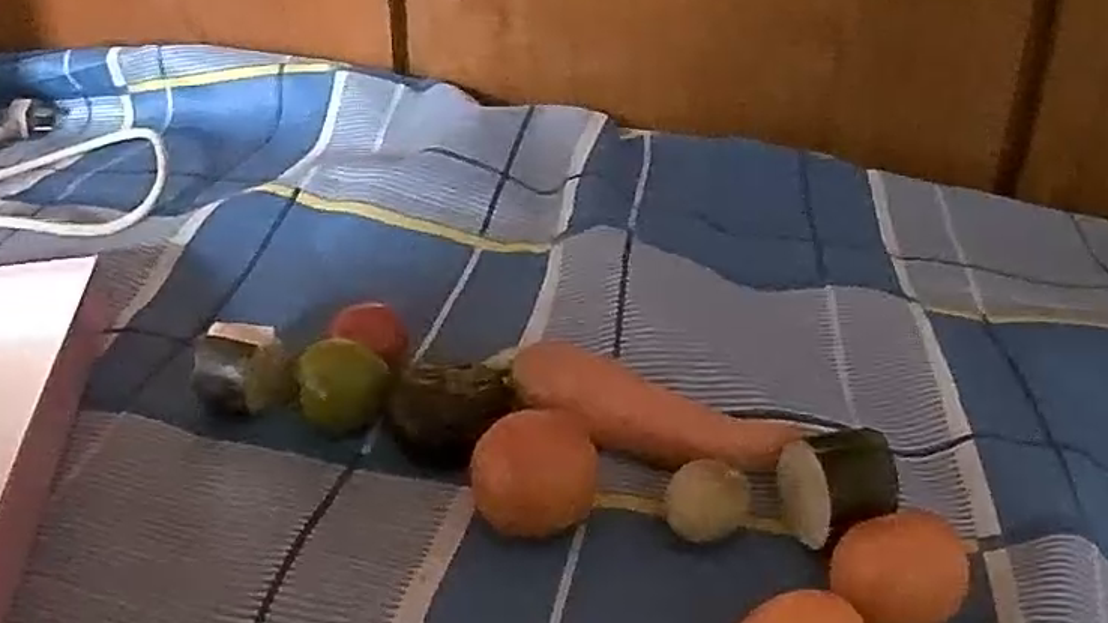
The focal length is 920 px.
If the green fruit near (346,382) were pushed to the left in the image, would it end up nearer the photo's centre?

no

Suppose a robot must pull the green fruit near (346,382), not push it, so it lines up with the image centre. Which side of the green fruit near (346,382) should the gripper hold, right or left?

right

